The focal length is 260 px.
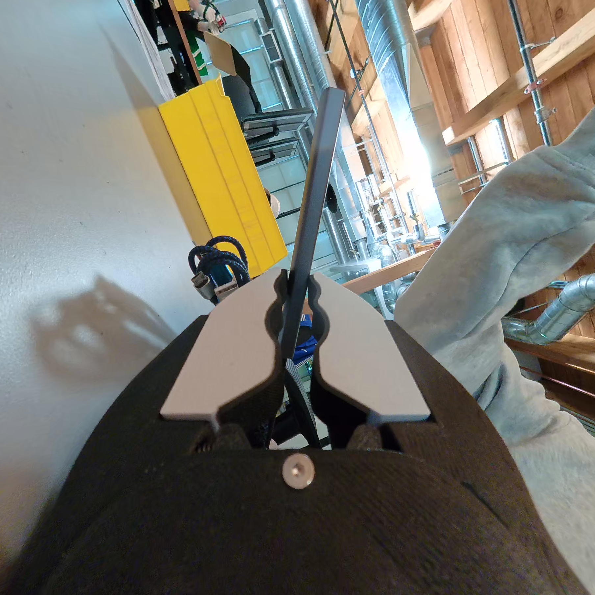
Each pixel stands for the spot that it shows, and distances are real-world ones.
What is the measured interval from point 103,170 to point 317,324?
0.146 meters

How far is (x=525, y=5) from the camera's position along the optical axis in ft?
6.630

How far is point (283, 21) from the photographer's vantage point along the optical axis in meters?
4.517

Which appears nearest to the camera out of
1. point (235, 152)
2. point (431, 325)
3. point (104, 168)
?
point (104, 168)

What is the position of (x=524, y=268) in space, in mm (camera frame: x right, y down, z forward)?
(184, -24, 209)

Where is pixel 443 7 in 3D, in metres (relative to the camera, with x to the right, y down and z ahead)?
(1.488, -2.960, 2.584)

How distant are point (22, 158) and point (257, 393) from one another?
11.2 cm

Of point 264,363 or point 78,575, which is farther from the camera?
point 264,363

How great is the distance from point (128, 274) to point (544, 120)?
266.5 centimetres

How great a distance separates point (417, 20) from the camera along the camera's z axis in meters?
2.644

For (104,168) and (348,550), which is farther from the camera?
(104,168)

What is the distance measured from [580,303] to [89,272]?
2667 mm

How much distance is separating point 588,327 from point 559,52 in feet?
7.849

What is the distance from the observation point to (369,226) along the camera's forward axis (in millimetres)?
4832

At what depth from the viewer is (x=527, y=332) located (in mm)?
2313

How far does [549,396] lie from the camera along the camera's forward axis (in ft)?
9.469

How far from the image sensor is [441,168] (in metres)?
2.583

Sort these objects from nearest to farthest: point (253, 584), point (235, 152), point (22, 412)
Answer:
point (253, 584), point (22, 412), point (235, 152)

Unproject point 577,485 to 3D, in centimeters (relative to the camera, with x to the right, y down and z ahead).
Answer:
(26.2, 17.5, 24.7)

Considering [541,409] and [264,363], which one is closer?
[264,363]

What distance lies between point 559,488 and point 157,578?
363mm

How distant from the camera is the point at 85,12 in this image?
22.3 centimetres

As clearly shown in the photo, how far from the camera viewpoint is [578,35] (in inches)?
61.30
